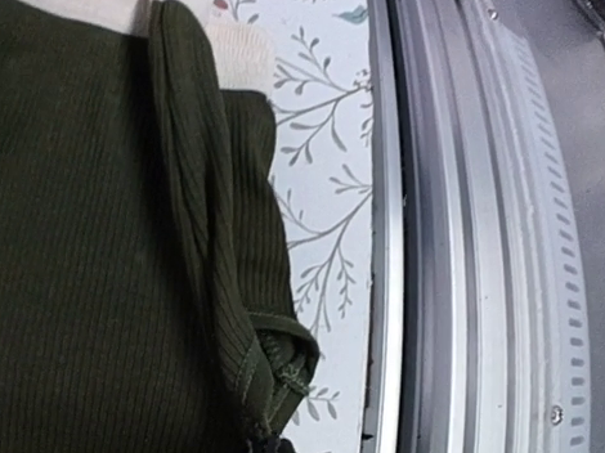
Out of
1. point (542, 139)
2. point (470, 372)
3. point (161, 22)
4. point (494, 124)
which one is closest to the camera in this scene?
point (161, 22)

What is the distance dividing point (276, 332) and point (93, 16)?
4.83 inches

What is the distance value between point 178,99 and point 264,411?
90 mm

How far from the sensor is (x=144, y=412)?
9.9cm

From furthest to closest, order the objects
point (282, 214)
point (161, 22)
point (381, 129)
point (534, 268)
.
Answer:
1. point (534, 268)
2. point (381, 129)
3. point (282, 214)
4. point (161, 22)

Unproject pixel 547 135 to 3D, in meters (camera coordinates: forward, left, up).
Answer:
(0.271, -0.172, 0.063)

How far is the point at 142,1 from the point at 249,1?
0.177ft

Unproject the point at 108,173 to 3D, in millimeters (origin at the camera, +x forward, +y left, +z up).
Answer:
(114, 54, 15)

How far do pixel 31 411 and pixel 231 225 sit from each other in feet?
0.238

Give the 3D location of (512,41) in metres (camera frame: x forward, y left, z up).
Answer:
(0.299, -0.167, 0.144)

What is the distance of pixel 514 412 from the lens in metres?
0.174

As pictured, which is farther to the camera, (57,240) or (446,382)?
(446,382)

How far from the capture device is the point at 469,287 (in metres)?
0.183

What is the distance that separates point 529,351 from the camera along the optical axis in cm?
19.0

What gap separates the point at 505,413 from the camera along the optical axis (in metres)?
0.172

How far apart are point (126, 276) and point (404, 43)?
19.4cm

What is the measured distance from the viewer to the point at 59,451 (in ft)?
0.279

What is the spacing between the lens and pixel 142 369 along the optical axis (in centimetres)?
10.2

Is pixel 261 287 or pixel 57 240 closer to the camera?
pixel 57 240

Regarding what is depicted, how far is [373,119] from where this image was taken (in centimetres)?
18.8

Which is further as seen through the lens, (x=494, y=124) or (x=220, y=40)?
(x=494, y=124)

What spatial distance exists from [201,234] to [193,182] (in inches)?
0.58

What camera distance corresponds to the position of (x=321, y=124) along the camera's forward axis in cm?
17.1
